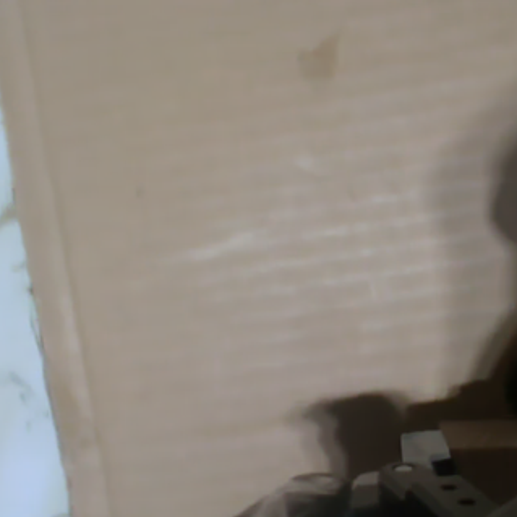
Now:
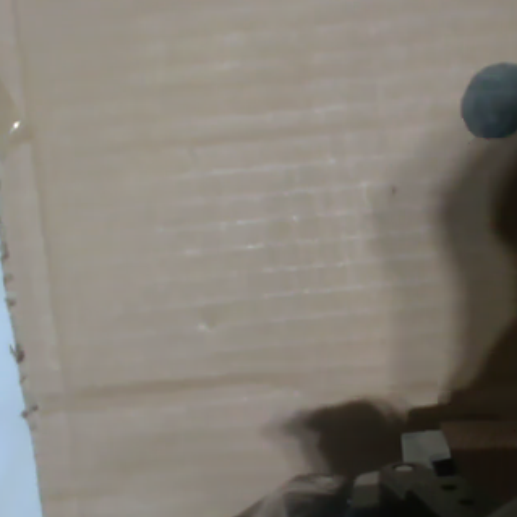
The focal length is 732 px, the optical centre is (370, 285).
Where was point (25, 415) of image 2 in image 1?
out of view
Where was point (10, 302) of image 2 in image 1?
out of view
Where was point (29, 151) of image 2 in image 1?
[102, 469]
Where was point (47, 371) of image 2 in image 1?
out of view
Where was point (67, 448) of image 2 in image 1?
out of view
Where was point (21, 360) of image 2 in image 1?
out of view
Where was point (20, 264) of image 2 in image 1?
out of view
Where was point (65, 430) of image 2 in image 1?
out of view
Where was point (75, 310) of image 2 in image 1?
out of view
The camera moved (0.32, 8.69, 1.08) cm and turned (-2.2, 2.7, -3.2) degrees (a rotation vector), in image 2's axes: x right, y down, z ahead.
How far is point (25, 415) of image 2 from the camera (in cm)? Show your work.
Same point in image 1: out of view, so can't triangulate
Estimated depth ~ 23.7 cm
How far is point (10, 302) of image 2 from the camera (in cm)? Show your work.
Same point in image 1: out of view, so can't triangulate
Estimated depth ~ 23.2 cm
